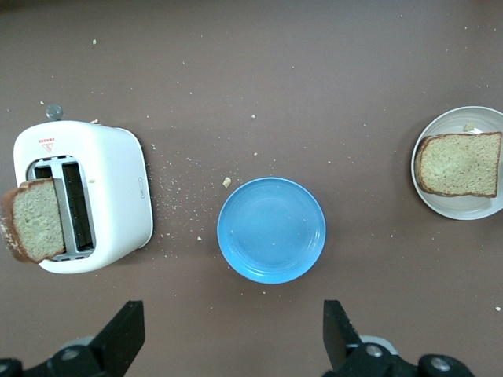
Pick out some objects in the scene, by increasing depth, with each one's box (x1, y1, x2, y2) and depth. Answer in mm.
bread slice: [0, 178, 65, 263]; 384 mm
white toaster: [13, 121, 153, 273]; 424 mm
bread slice: [415, 132, 502, 198]; 528 mm
white plate: [411, 106, 503, 220]; 532 mm
blue plate: [217, 178, 326, 284]; 572 mm

